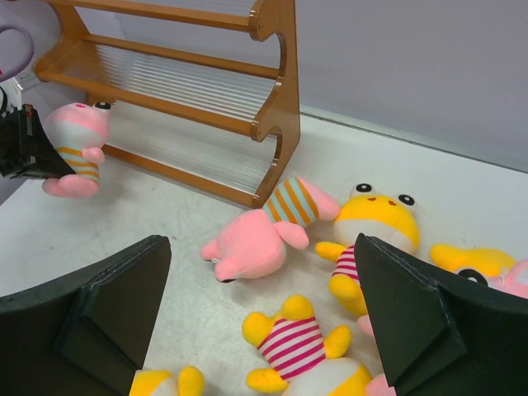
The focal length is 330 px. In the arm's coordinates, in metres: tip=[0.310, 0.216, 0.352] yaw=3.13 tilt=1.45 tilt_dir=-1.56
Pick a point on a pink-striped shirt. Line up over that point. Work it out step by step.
Pink-striped shirt: at (292, 348)
Where the gripper would land: (296, 343)
Offset right in the image ≈ -0.005 m
Offset up in the image ≈ -0.006 m
Image right, in the arm's axes = (cos(yaw), sin(yaw)) = (cos(3.13), sin(3.13)) = (-1.000, 0.012)
Image up, in the arm's axes = (-sin(yaw), cos(yaw)) = (-0.012, -1.000)
Move = offset right × image right + offset up × image up = -0.005 × (-1.000, 0.012) + (-0.006) × (-0.012, -1.000) = (0.005, 0.006) m
Target = tip + move = (0.310, 0.216) + (0.005, 0.006) = (0.315, 0.222) m
Length of the move = √(0.005² + 0.006²) = 0.008 m
Lined up before moving (within 0.02 m)? 0.008 < 0.02, so yes
